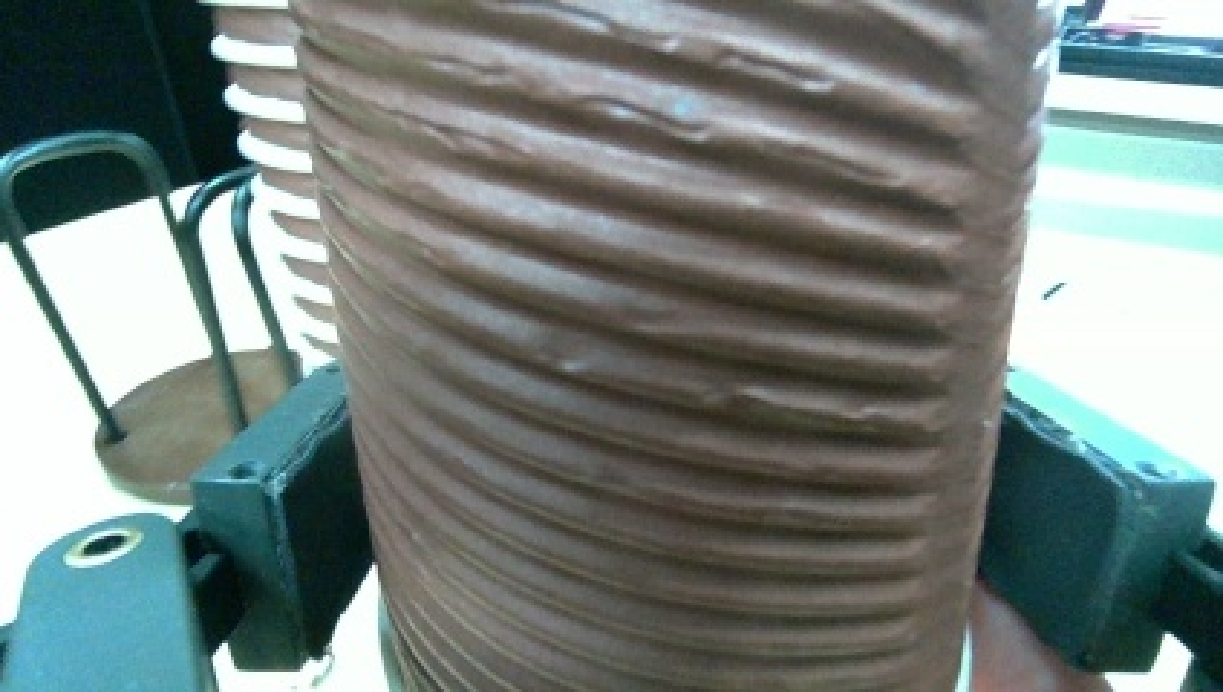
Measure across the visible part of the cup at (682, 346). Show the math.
True span: about 5.8 cm
Endpoints: (344, 346), (1005, 346)
Apparent span = 1005 - 344 = 661 px
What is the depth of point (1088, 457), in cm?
6.6
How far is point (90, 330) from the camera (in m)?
0.360
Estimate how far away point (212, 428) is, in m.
0.275
